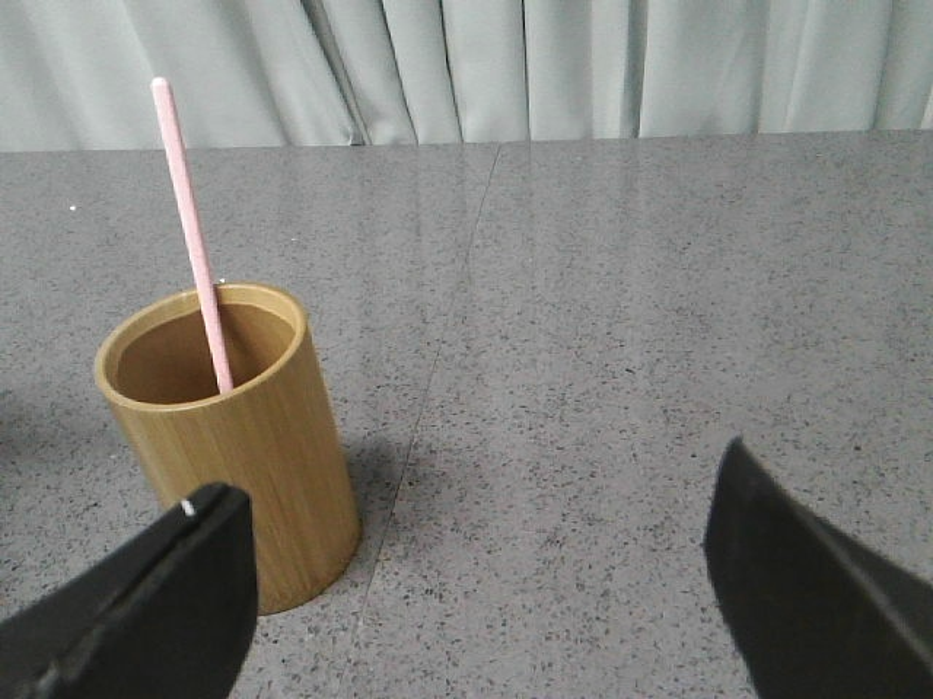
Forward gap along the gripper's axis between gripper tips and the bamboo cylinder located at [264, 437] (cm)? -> 14.5cm
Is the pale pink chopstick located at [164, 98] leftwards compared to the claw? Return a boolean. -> true
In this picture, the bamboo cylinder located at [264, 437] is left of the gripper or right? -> left
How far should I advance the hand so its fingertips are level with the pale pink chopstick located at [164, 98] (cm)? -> 20.9cm
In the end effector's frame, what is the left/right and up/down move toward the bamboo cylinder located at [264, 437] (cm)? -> left by 7.9cm, then down by 6.3cm
